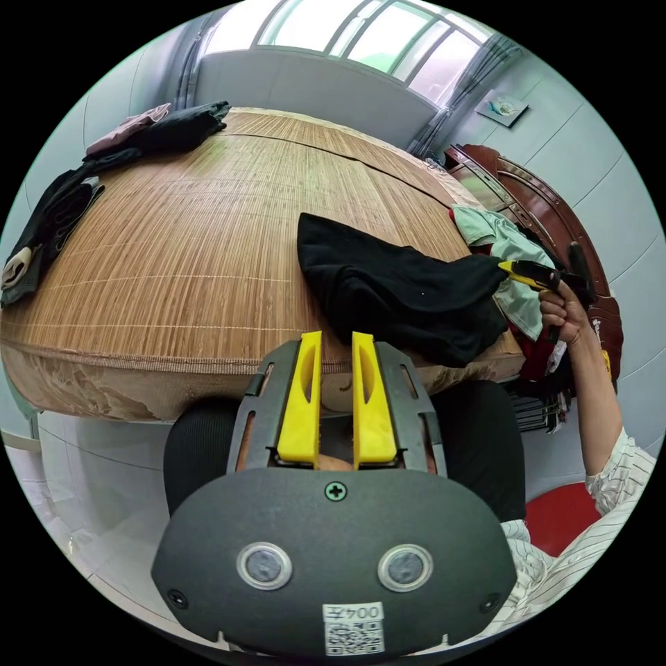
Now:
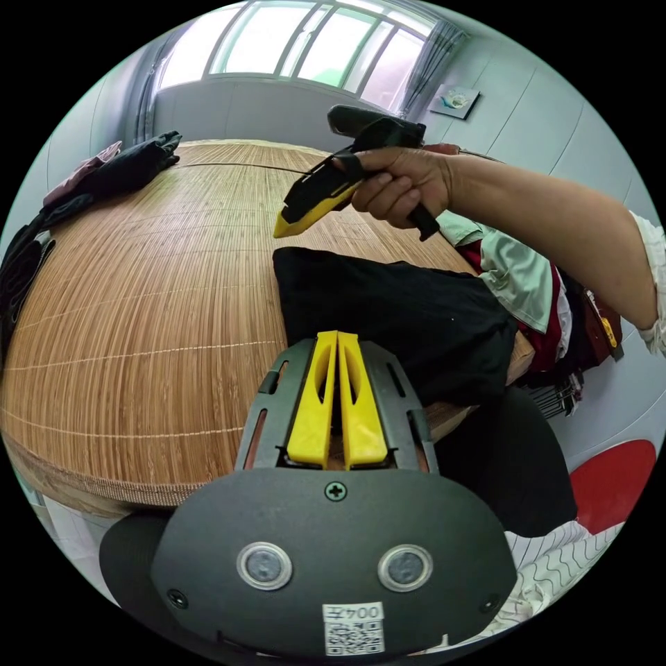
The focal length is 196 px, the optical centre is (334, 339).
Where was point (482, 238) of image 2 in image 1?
[494, 242]
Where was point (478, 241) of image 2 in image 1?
[490, 245]
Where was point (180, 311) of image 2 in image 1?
[237, 253]
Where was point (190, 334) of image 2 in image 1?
[243, 268]
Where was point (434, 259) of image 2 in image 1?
[443, 251]
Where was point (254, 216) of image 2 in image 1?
[294, 191]
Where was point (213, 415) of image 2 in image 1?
[253, 319]
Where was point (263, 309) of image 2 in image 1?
[295, 261]
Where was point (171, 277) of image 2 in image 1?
[228, 229]
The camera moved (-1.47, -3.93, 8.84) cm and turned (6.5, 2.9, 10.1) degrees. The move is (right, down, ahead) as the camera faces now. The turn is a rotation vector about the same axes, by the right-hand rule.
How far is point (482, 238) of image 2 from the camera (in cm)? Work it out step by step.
In image 1: (494, 242)
Lens distortion: too large to triangulate
Estimated depth ≈ 50.9 cm
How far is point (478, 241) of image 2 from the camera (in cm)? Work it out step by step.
In image 1: (490, 245)
Lens distortion: too large to triangulate
Estimated depth ≈ 53.0 cm
